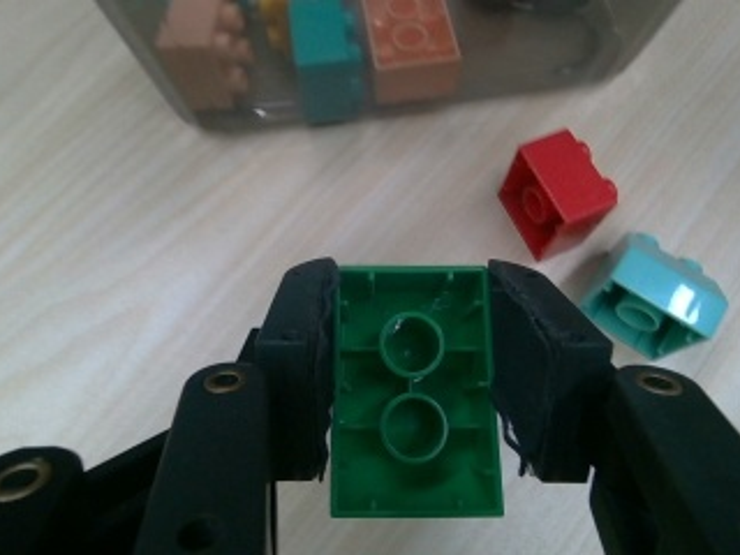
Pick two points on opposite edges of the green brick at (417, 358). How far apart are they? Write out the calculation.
Physical size ≈ 4.5 cm
Edge pixels: (417, 269), (417, 516)
Apparent size = 516 - 269 = 247 px
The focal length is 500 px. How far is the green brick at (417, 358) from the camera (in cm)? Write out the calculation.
Distance = focal length × physical size / apparent size = 500 × 4.5 / 247 = 9.1 cm
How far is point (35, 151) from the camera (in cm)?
20.8
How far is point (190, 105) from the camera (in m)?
0.188
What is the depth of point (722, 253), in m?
0.184
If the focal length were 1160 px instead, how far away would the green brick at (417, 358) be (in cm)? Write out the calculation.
Distance = focal length × physical size / apparent size = 1160 × 4.5 / 247 = 21.1 cm
